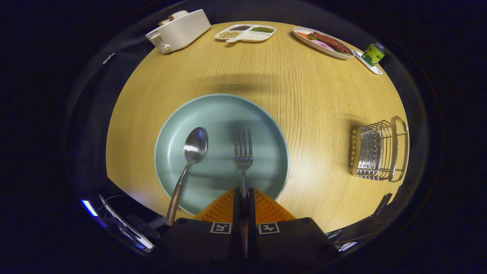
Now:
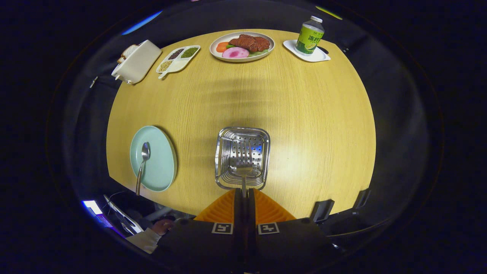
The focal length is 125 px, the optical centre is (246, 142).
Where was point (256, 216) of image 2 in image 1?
on the gripper
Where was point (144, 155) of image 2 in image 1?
[191, 151]
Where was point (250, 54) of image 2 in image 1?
[336, 51]
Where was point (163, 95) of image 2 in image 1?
[235, 61]
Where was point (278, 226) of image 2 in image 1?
on the gripper
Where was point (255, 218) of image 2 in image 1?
on the gripper
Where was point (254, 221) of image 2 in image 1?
on the gripper
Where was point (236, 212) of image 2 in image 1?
on the gripper
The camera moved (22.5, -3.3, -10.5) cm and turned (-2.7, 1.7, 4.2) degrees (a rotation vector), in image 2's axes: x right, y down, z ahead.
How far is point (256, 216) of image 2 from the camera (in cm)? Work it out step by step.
Match in image 1: it moves with the camera, so can't triangulate
Estimated depth ≈ 8.3 cm
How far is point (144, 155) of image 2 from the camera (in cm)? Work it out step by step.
Match in image 1: (191, 151)
Lens distortion: too large to triangulate
Estimated depth ≈ 28.9 cm
